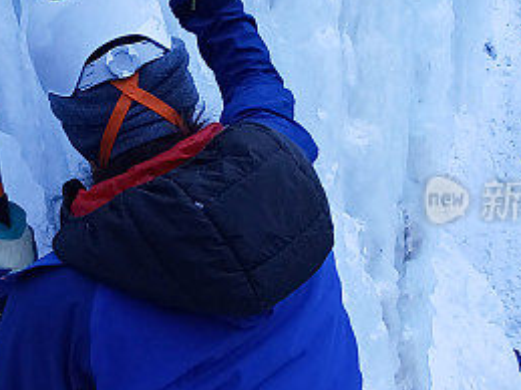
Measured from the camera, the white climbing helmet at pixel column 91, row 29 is 5.1 feet away.
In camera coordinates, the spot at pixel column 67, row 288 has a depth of 4.6 feet.
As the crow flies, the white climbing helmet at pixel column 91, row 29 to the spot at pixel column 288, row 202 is 1.3 feet.
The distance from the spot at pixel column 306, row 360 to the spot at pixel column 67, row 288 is 1.2 feet.
